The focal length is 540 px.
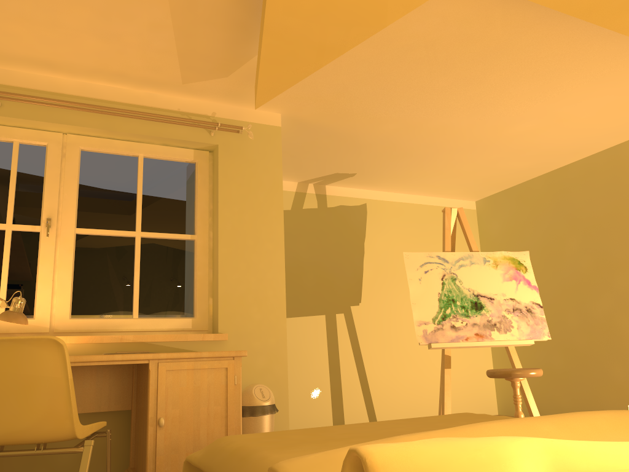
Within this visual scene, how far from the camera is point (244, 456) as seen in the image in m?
1.49

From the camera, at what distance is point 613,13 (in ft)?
8.17

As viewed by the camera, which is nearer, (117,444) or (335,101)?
(117,444)

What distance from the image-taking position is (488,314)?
13.4ft

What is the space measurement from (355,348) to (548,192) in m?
2.48

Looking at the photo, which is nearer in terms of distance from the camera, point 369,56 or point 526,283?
point 369,56

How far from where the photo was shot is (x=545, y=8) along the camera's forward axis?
2847mm

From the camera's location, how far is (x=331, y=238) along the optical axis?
550cm

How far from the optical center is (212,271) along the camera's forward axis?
142 inches

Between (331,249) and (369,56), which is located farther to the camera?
(331,249)

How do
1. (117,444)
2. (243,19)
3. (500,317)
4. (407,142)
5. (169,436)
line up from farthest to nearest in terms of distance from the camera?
(407,142) → (500,317) → (117,444) → (243,19) → (169,436)

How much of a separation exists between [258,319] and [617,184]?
134 inches

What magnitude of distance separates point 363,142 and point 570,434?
3.41 m

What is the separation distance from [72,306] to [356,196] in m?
3.24

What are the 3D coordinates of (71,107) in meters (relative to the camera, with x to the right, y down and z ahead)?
(-1.43, -0.75, 3.20)

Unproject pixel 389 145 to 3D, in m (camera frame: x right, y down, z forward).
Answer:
(0.63, -0.76, 4.62)

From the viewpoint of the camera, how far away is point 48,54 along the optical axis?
3.08m

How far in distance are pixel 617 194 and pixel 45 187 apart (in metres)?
4.52

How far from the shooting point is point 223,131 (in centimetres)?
372

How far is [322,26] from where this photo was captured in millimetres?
2507

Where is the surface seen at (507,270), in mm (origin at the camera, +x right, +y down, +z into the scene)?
(1509, 267, 4268)

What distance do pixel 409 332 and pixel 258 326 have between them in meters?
2.55

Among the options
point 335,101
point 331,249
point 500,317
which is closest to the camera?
point 335,101
